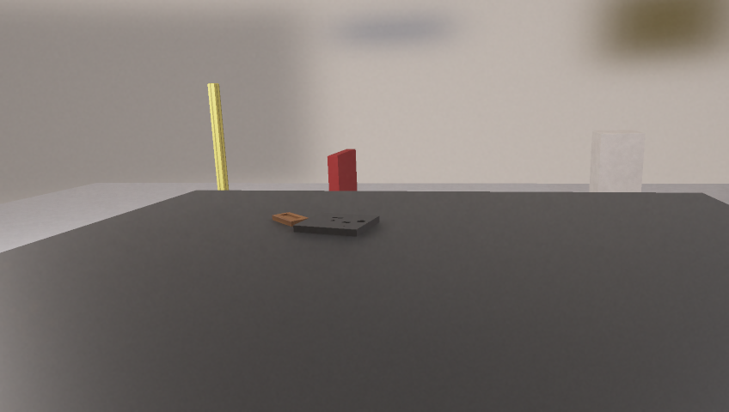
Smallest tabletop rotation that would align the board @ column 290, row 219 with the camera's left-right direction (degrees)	53
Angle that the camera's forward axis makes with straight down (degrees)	78
